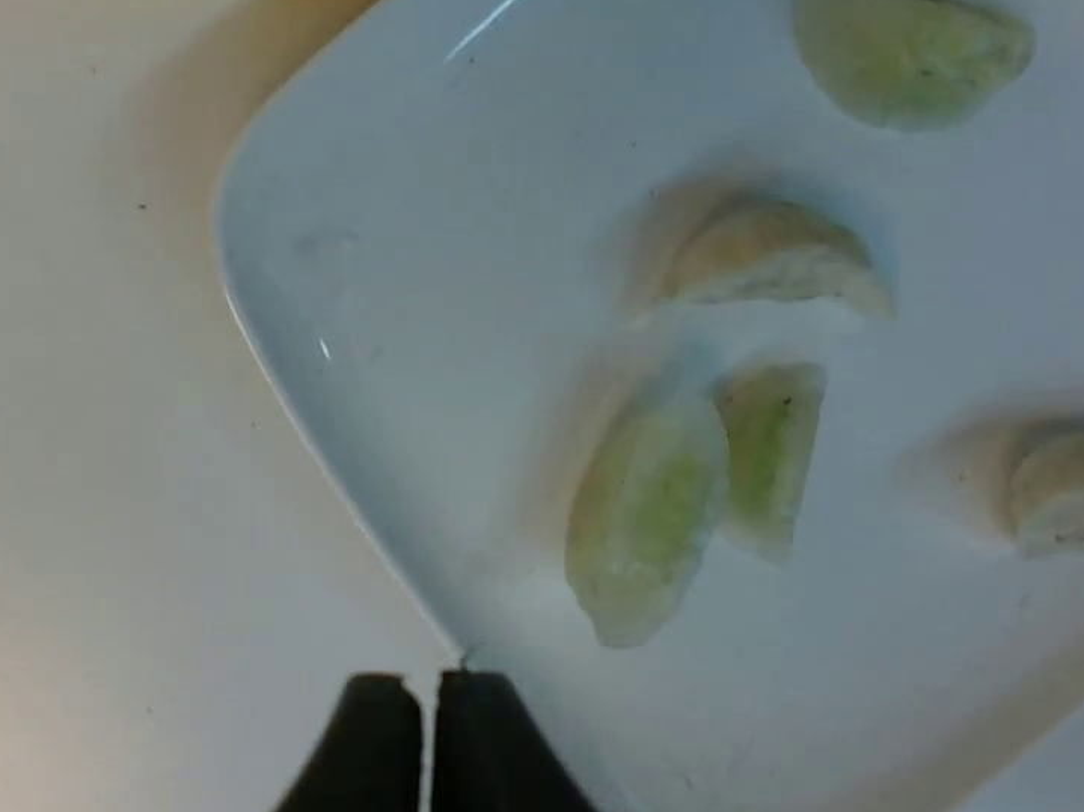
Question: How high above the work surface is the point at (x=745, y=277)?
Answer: 2 cm

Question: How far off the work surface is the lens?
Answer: 32 cm

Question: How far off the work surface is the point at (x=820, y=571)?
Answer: 0 cm

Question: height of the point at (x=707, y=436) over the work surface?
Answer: 2 cm

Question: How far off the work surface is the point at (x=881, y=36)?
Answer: 2 cm

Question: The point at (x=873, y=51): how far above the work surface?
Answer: 2 cm

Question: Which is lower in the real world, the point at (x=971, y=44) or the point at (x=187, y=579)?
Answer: the point at (x=187, y=579)

